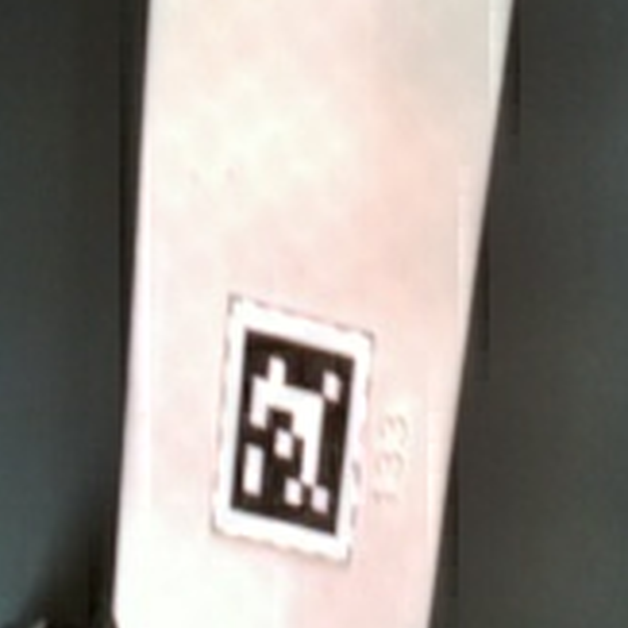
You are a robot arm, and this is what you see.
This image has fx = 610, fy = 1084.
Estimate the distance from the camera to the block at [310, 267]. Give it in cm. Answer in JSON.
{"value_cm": 10.9}
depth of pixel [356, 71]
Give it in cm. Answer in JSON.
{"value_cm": 10.5}
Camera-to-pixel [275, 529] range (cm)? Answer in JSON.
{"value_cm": 11.4}
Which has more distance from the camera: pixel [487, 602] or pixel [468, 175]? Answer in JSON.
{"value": "pixel [487, 602]"}
